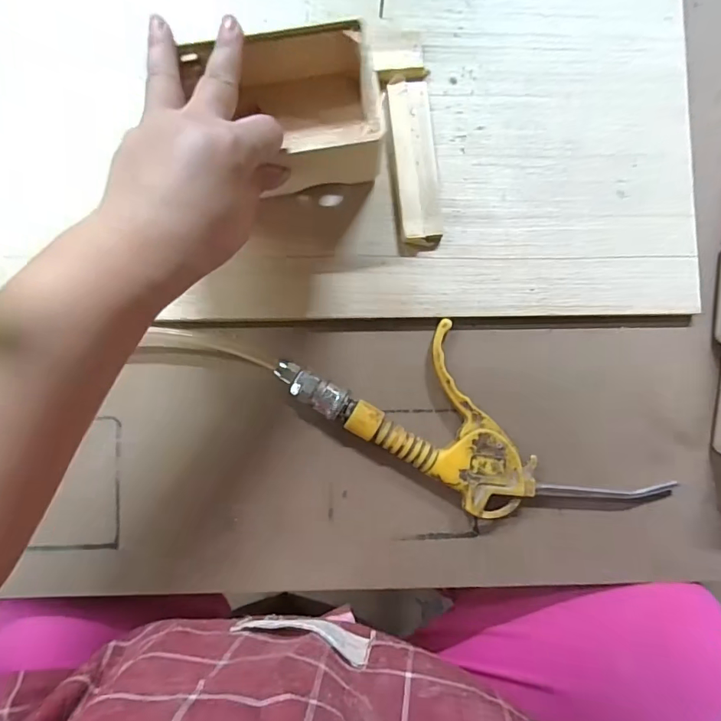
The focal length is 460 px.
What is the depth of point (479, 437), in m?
0.284
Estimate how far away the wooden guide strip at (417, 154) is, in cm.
30.0
